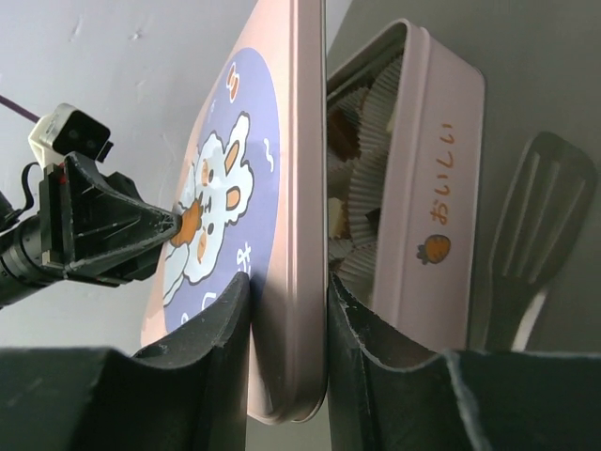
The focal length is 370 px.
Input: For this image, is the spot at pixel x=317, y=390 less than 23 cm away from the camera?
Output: yes
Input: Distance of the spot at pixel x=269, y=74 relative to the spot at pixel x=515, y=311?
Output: roughly 14.1 cm
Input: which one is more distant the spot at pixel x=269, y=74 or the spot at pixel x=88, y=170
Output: the spot at pixel x=88, y=170
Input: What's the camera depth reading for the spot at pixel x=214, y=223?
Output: roughly 18.9 cm
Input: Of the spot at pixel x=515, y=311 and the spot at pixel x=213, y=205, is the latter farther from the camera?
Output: yes
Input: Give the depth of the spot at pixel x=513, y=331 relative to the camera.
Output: roughly 15.0 cm
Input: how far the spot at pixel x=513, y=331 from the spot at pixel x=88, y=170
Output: roughly 30.3 cm
